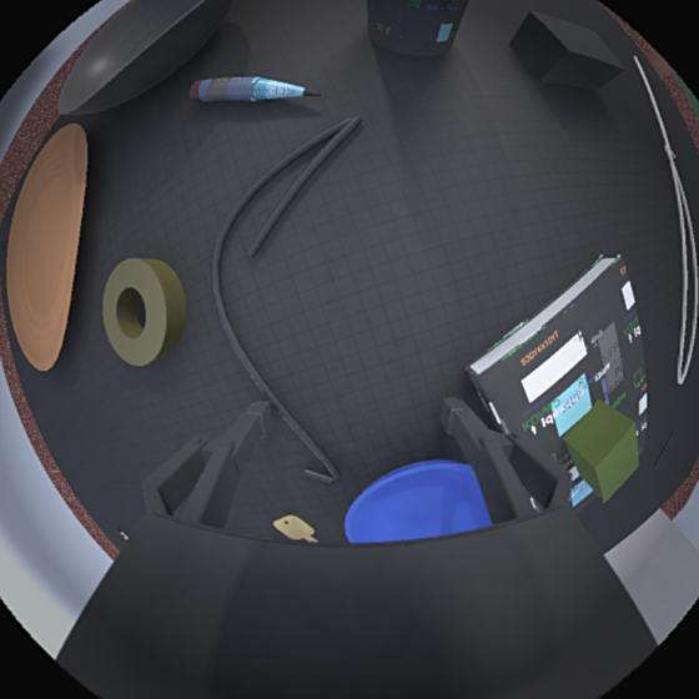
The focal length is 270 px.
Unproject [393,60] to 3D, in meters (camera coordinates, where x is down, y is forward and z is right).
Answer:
(-0.180, 0.093, 0.028)

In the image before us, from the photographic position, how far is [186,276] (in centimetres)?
13.5

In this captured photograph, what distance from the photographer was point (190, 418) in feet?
0.52

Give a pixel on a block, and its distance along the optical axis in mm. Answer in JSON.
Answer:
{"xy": [603, 448], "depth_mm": 93}

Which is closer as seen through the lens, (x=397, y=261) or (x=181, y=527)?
(x=181, y=527)

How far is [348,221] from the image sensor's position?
0.12 metres

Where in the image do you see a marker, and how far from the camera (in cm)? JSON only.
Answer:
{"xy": [244, 90], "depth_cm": 9.2}

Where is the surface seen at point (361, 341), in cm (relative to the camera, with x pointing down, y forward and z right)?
(-0.4, 13.8, 0.6)

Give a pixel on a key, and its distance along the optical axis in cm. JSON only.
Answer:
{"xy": [295, 527], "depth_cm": 17.2}

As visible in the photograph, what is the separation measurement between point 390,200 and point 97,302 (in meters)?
0.23

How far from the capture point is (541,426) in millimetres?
123

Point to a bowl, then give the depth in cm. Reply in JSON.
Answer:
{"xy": [418, 503], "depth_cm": 15.7}

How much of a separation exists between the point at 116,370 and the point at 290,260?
16.9 cm

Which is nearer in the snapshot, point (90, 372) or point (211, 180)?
point (211, 180)

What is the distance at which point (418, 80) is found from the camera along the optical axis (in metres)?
0.10

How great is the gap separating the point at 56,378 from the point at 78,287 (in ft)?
0.43

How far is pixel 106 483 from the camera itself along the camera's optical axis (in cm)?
19.8

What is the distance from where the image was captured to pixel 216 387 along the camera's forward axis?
0.492 feet

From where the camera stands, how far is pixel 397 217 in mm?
121

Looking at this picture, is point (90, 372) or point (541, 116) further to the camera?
point (90, 372)

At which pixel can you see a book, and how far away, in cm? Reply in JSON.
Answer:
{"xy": [568, 367], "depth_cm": 11.4}

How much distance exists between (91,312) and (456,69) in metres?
0.32
